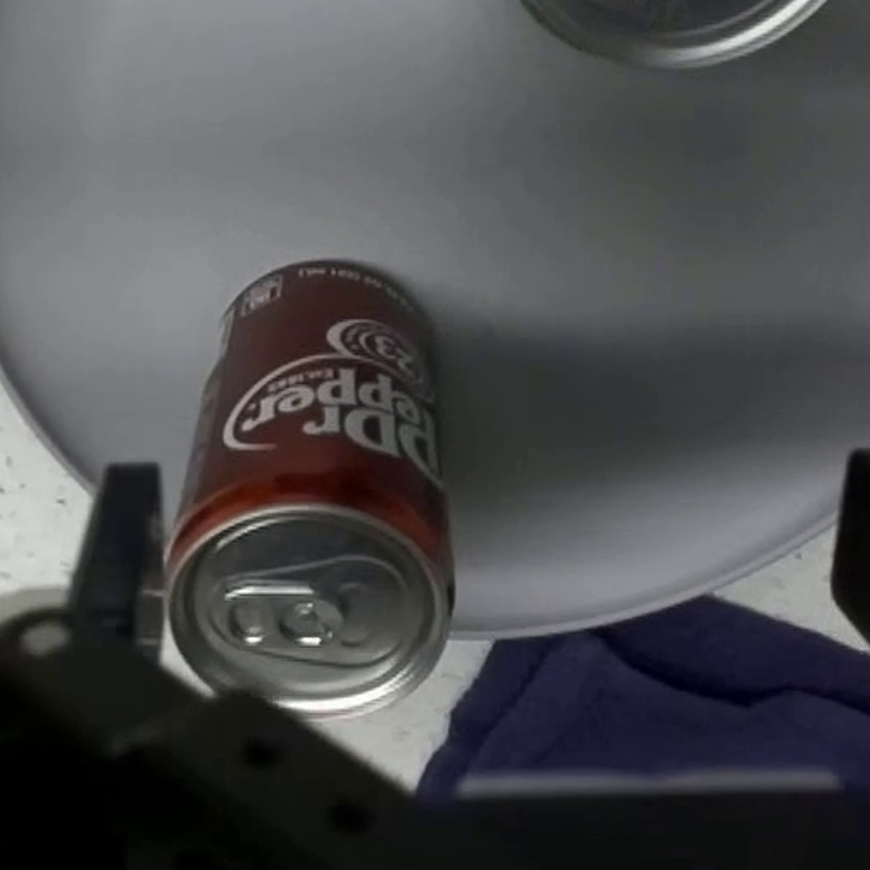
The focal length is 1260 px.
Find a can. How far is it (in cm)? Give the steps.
Location: (310, 553)
Opposite edges: (185, 487), (443, 487)
Span in pixels = 443 − 185 = 258 px
Real span ≈ 5.1 cm
Depth = focal length × real span / span in pixels = 1260 × 5.1 / 258 = 24.9 cm
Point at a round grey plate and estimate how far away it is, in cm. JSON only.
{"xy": [724, 252], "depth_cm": 31.4}
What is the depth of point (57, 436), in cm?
33.1
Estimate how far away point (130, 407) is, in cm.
33.6
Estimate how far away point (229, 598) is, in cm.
23.9
